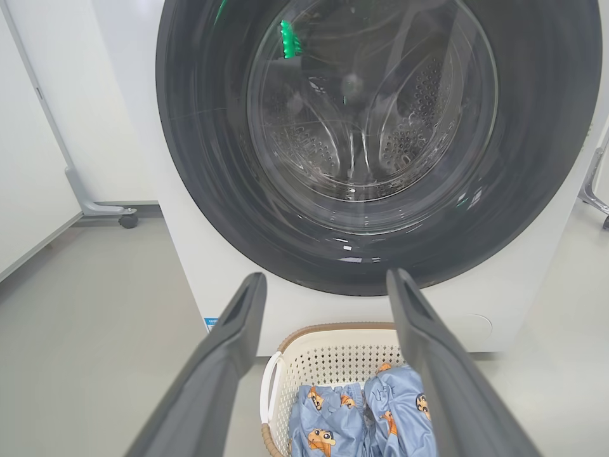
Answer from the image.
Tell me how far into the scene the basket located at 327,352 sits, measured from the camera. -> 21.2 inches
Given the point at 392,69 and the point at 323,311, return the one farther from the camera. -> The point at 323,311
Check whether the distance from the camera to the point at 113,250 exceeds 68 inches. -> No
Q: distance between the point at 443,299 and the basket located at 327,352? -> 8.6 inches
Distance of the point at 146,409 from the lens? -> 22.1 inches
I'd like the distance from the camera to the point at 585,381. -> 20.9 inches
